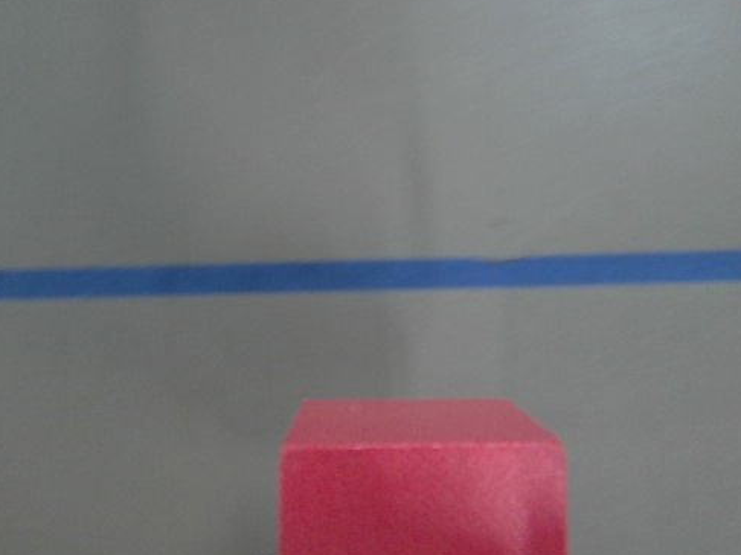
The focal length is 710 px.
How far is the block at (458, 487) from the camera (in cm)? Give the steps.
Actual size ≈ 5.2 cm
Endpoints: (281, 487), (566, 487)
Apparent size = 566 - 281 = 285 px
Depth = focal length × actual size / apparent size = 710 × 5.2 / 285 = 13.0 cm
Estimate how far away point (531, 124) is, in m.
0.24
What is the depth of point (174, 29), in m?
0.25
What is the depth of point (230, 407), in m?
0.23
